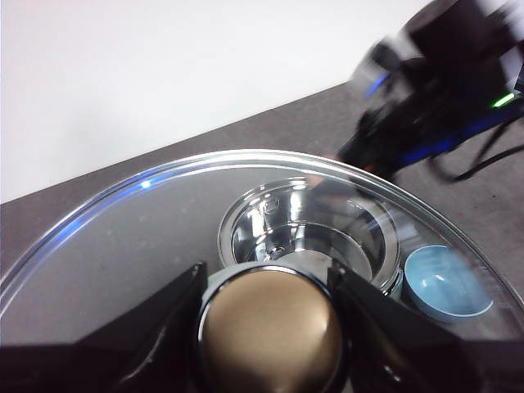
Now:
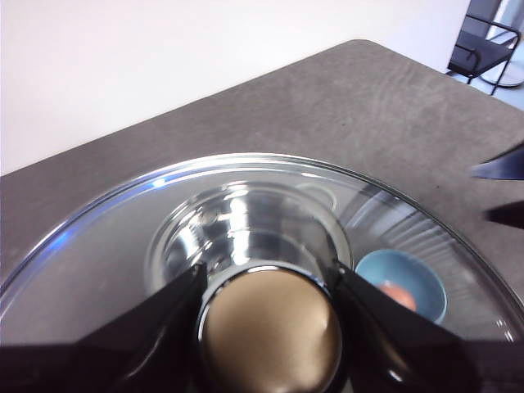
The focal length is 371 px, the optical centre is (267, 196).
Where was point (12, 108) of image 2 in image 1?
[111, 112]
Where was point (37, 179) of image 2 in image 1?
[125, 174]
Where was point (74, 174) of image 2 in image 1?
hidden
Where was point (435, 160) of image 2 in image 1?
[492, 171]
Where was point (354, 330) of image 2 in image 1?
on the gripper
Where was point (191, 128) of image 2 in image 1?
[256, 135]
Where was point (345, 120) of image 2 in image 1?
hidden
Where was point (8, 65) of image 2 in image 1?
[111, 76]
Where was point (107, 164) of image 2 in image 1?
hidden
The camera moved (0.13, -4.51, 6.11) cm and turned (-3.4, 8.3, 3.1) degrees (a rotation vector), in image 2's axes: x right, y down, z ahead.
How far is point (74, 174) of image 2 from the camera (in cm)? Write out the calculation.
In image 1: hidden, so can't triangulate
Estimated depth ~ 73.2 cm
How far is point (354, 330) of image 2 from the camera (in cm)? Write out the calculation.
In image 1: it moves with the camera, so can't triangulate
Estimated depth ~ 10.3 cm
